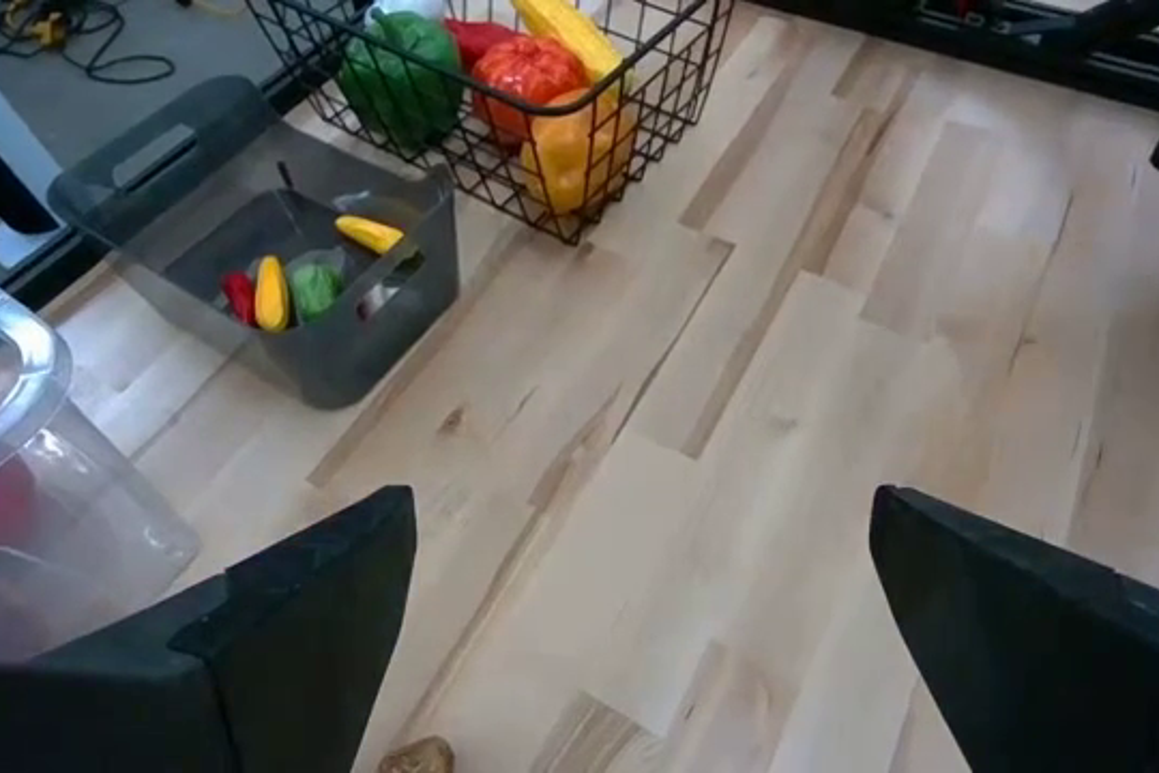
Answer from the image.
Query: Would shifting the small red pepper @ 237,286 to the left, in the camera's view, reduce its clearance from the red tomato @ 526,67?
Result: no
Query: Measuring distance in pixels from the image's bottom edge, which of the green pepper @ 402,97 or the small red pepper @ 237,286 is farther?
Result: the green pepper
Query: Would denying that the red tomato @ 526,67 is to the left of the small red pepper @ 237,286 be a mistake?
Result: no
